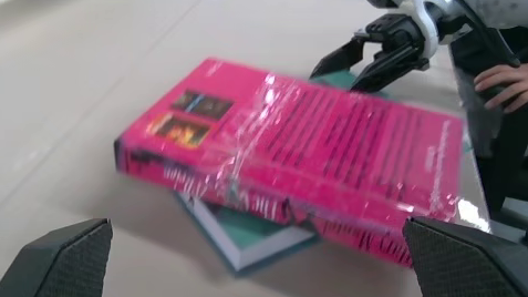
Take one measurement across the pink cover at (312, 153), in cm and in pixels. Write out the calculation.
Real size ≈ 22.5 cm
Opposite edges: (157, 102), (456, 200)
Apparent size = √((456 − 157)² + (200 − 102)²) = 315 px
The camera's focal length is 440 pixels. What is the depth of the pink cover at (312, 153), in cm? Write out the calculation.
Distance = focal length × real size ÷ apparent size = 440 × 22.5 ÷ 315 = 31.4 cm
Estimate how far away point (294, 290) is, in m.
0.27
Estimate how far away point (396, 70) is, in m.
0.42
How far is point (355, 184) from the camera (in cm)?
28.2
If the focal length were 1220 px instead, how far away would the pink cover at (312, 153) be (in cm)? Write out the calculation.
Distance = focal length × real size ÷ apparent size = 1220 × 22.5 ÷ 315 = 87.1 cm
